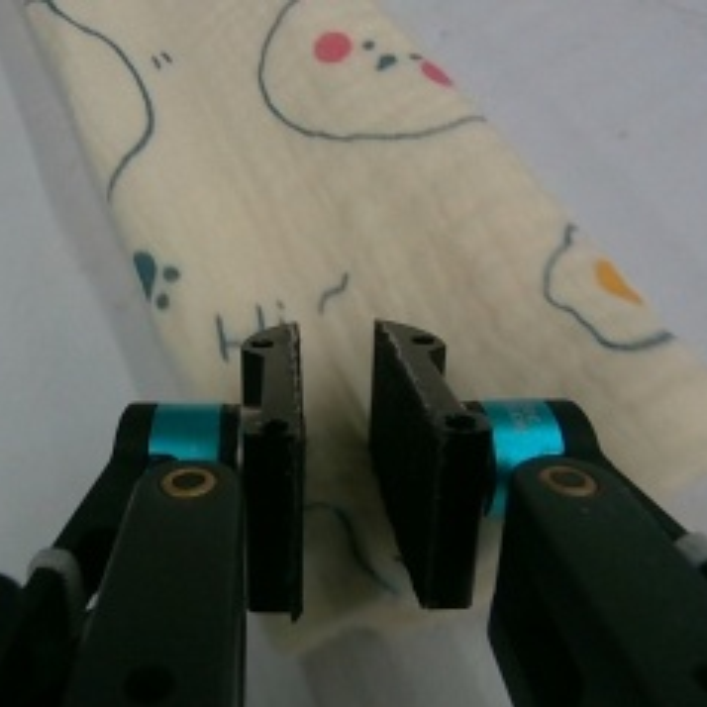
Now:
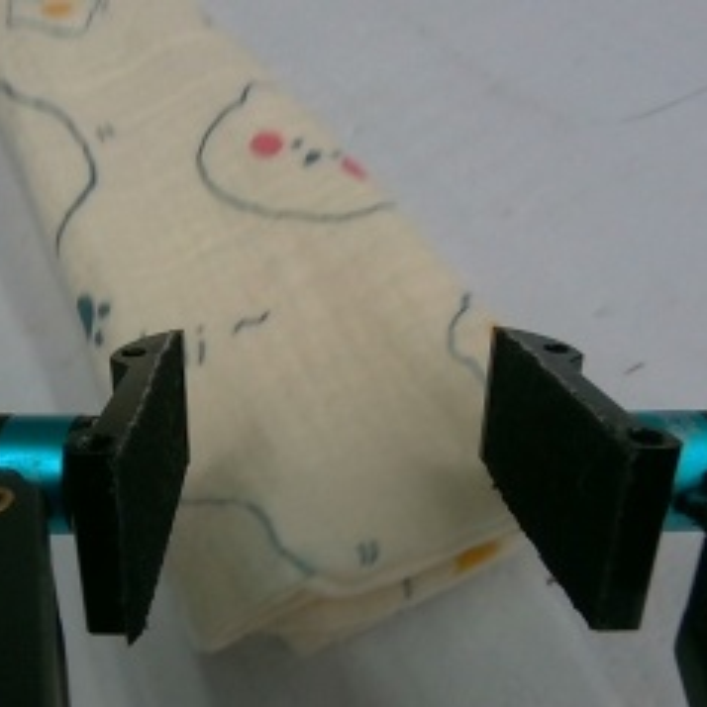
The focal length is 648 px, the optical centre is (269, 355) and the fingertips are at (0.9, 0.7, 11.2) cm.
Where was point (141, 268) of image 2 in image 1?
[208, 225]
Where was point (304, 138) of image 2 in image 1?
[377, 38]
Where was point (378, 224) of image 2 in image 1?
[464, 141]
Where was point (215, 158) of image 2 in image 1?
[277, 74]
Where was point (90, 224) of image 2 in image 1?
[151, 174]
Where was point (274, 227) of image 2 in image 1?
[344, 154]
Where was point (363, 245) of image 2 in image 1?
[445, 167]
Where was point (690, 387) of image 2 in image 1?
out of view
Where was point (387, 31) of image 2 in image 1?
out of view
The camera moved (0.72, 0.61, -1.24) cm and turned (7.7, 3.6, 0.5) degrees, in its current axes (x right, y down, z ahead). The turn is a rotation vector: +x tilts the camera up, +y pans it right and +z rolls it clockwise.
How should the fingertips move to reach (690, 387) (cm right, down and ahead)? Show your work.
Match in image 1: out of view, so can't triangulate
Depth by eye ≈ 12.6 cm
Right of the camera = (x - centre x) · depth / focal length = (690 - 269) · 12.6 / 648 = 8.2 cm
Down from the camera = (y - centre y) · depth / focal length = (387 - 355) · 12.6 / 648 = 0.6 cm
Offset = (right, down, depth) - fingertips = (8.2, 0.6, 12.6) - (0.9, 0.7, 11.2) = (7.3, -0.1, 1.4) cm
Between the fingers? no
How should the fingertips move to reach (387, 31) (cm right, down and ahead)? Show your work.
Match in image 1: out of view, so can't triangulate
Depth by eye ≈ 20.5 cm
Right of the camera = (x - centre x) · depth / focal length = (387 - 269) · 20.5 / 648 = 3.7 cm
Down from the camera = (y - centre y) · depth / focal length = (31 - 355) · 20.5 / 648 = -10.2 cm
Offset = (right, down, depth) - fingertips = (3.7, -10.2, 20.5) - (0.9, 0.7, 11.2) = (2.8, -10.9, 9.3) cm
Between the fingers? no
